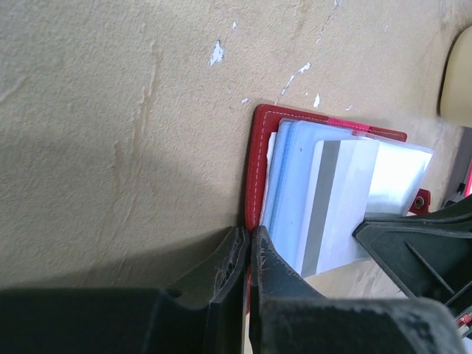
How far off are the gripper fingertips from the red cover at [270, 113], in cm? About 5.5 centimeters.
